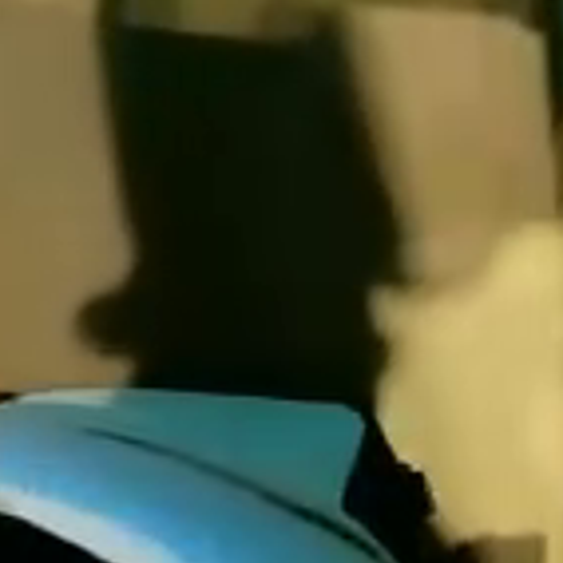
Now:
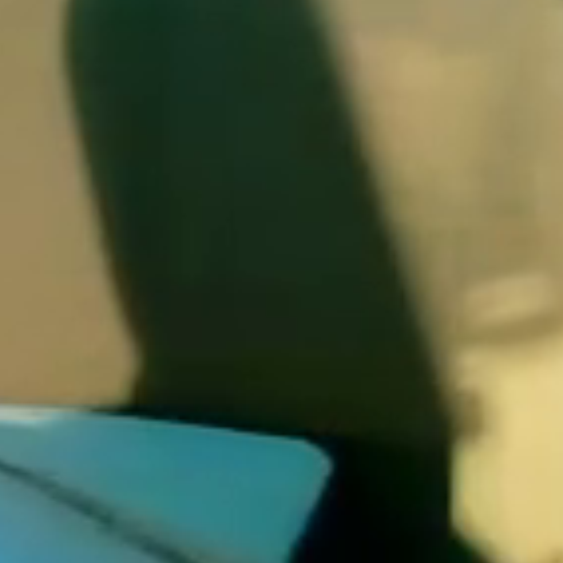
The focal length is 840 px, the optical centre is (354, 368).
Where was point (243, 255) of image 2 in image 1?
[269, 240]
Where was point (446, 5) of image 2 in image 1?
[424, 24]
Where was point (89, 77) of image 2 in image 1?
[129, 95]
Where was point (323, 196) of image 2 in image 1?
[332, 188]
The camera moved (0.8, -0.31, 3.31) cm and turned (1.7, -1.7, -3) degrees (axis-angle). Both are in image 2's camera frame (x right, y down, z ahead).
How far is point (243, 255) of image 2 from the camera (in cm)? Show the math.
Same point in image 1: (269, 240)
Lens distortion: small
Without the rotation = (269, 240) rotated by (-1.7, 1.7, 3) degrees = (301, 262)
Parallax in x = 301 - 243 = 58 px
Pixels from centre = 301 - 354 = -53 px
Depth = (focal length · move right - pixels from centre · move ahead) / parallax = (840 · 0.8 - (-53) · 3.31) / 58 = (672 - (-175.43)) / 58 = 847.43 / 58 = 14.6 cm
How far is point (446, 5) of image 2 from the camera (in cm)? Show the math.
Same point in image 1: (424, 24)
Lens distortion: too large to triangulate
Estimated depth ≈ 15.0 cm
